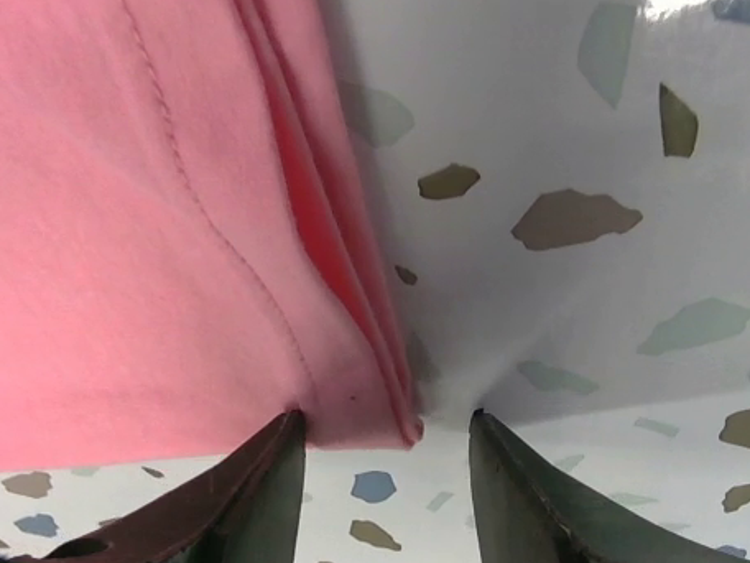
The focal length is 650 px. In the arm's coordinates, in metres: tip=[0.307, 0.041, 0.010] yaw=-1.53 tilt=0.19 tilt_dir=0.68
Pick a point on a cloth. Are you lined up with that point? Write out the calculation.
Cloth: pixel (117, 262)
Going straight down, the gripper lands at: (385, 428)
Error right in the image ≈ -0.051 m
Error up in the image ≈ 0.043 m
Image right, in the arm's axes = (cos(yaw), sin(yaw)) = (cos(-1.53), sin(-1.53)) = (0.041, -0.999)
Image up, in the arm's axes = (-sin(yaw), cos(yaw)) = (0.999, 0.041)
Move = error right × image right + error up × image up = -0.051 × (0.041, -0.999) + 0.043 × (0.999, 0.041) = (0.041, 0.053) m
Goal = tip + move = (0.307, 0.041) + (0.041, 0.053) = (0.348, 0.094) m
Distance to move = √(0.041² + 0.053²) = 0.067 m
Lined up (within 0.02 m)? 0.067 ≥ 0.02, so no
